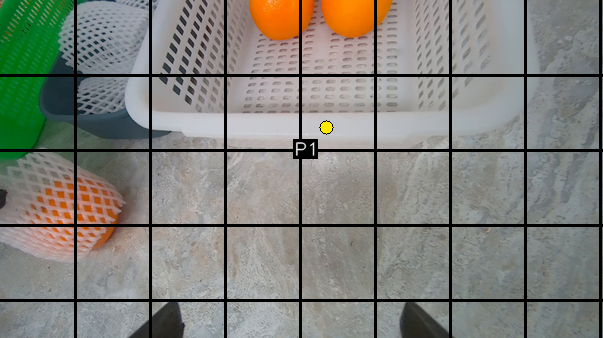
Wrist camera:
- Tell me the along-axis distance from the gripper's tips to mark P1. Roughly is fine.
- 8 centimetres
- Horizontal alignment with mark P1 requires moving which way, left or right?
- Right
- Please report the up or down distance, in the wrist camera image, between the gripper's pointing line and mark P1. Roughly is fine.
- Up by 5 centimetres
